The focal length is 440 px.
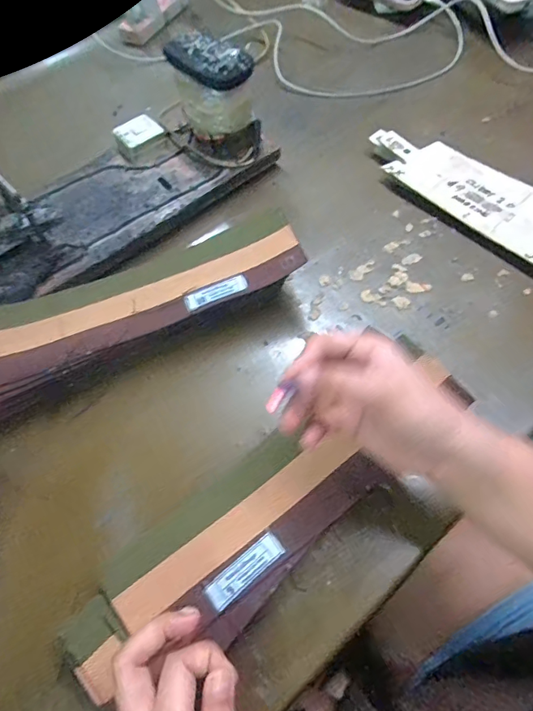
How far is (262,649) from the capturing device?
0.294 metres

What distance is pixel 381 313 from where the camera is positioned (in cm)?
42.0

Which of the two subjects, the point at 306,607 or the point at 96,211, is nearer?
the point at 306,607

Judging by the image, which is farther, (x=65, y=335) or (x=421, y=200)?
(x=421, y=200)

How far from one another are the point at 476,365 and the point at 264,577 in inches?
9.93

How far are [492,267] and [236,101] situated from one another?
1.006 ft

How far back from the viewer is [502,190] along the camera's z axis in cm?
46.3

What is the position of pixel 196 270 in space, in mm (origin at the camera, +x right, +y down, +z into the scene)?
(-65, -79, 410)

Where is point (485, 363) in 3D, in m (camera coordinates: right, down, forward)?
(0.194, 0.007, 0.393)

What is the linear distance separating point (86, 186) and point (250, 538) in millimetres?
418

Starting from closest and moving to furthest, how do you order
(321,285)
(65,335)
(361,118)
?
(65,335) < (321,285) < (361,118)

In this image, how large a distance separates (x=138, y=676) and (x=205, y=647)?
0.120 ft

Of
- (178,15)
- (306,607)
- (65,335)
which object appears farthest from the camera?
(178,15)

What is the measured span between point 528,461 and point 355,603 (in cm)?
15.3

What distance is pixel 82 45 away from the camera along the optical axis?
65.1 centimetres

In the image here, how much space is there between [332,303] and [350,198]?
14.8 centimetres

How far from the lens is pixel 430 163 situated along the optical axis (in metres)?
0.490

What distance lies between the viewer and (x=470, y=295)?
419 millimetres

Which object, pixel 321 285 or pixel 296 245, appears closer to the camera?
pixel 296 245

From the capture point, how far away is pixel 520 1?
57.4cm

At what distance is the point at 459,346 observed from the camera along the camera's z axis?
399mm

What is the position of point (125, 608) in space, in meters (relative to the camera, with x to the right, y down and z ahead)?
(-0.093, 0.167, 0.293)

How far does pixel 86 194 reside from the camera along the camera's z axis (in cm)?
49.2
